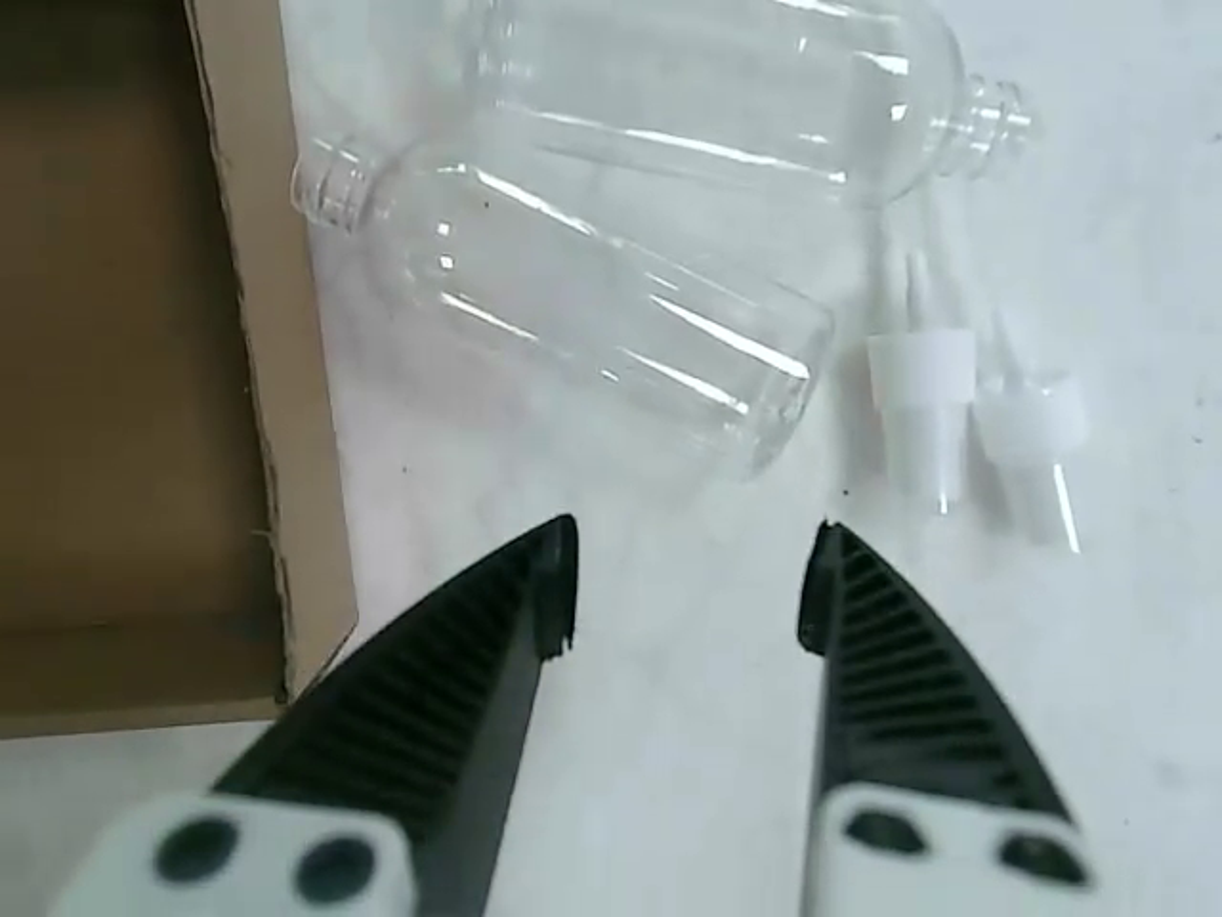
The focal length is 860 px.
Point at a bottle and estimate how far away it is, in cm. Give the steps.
Pixel: (715, 352)
Opposite edges: (299, 160), (806, 401)
Apparent size = √((806 − 299)² + (401 − 160)²) = 561 px
True size ≈ 12.9 cm
Distance = focal length × true size / apparent size = 860 × 12.9 / 561 = 19.8 cm
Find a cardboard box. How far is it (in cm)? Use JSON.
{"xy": [176, 568], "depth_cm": 21.2}
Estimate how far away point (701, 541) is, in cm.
21.2
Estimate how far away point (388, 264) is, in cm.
20.2
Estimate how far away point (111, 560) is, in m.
0.211
